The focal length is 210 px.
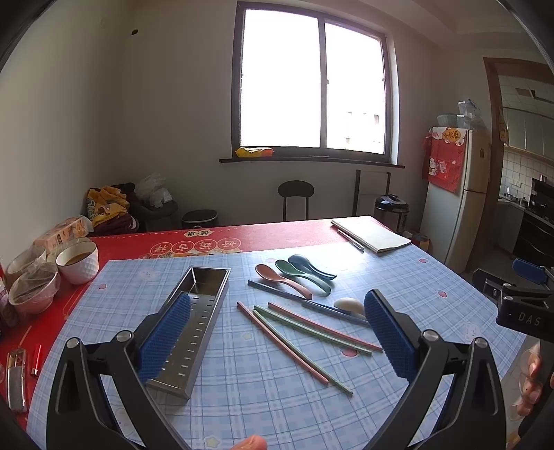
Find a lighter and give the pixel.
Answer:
[35, 360]

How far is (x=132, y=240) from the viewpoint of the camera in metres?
0.644

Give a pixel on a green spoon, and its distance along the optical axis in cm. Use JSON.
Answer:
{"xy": [301, 277], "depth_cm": 45.7}

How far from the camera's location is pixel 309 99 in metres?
1.424

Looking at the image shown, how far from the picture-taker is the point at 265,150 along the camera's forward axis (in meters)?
1.353

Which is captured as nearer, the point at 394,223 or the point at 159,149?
the point at 159,149

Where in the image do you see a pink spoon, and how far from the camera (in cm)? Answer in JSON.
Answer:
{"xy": [282, 278], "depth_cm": 44.9}

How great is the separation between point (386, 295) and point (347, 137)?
1.566 meters

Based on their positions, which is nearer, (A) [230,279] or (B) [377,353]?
(B) [377,353]

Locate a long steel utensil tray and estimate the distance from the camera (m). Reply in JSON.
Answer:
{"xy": [194, 325], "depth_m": 0.328}

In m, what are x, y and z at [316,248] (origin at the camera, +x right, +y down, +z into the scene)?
(0.119, 0.054, 0.610)

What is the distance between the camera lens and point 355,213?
66.48 inches

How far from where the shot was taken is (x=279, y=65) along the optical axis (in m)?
1.273

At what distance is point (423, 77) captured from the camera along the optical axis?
128.8 cm

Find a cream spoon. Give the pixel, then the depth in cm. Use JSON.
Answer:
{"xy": [348, 305], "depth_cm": 36.3}

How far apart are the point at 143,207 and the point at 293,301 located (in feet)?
3.343

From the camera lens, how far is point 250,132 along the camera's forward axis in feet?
4.716

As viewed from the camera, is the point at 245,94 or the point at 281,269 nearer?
the point at 281,269

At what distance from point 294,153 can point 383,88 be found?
3.801 feet

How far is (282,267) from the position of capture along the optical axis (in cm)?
49.3

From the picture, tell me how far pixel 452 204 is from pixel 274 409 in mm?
1930

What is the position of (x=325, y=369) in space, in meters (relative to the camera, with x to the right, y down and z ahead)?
(0.073, 0.201, 0.255)
